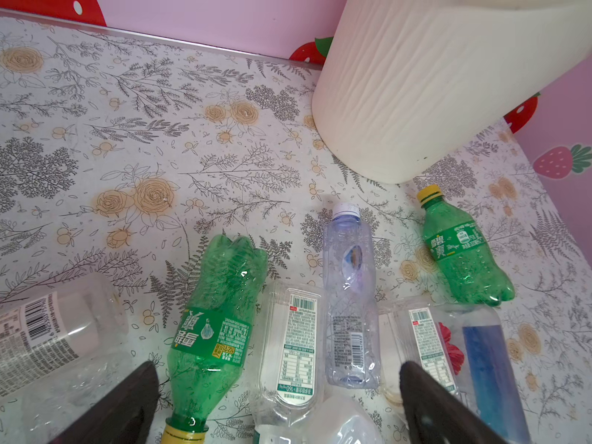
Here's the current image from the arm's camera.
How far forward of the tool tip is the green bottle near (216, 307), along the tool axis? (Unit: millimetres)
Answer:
91 mm.
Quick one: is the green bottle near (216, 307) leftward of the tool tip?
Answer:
Yes.
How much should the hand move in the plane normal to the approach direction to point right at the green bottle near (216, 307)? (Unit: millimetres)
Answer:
Left: 49 mm / down: 50 mm.
